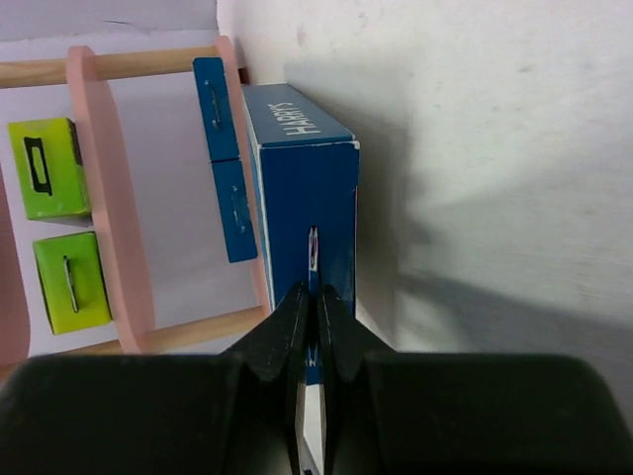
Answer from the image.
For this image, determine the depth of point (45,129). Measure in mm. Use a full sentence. In this image, the depth of point (45,129) is roughly 382mm.
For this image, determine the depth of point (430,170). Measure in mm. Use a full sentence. In this image, the depth of point (430,170) is roughly 126mm.
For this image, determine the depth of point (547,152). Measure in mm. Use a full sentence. In this image, the depth of point (547,152) is roughly 82mm.
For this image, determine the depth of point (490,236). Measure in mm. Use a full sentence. In this image, the depth of point (490,236) is roughly 104mm.
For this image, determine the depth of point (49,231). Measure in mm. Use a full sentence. In this image, the depth of point (49,231) is roughly 658mm.
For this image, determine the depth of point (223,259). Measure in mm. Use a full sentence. In this image, the depth of point (223,259) is roughly 736mm.
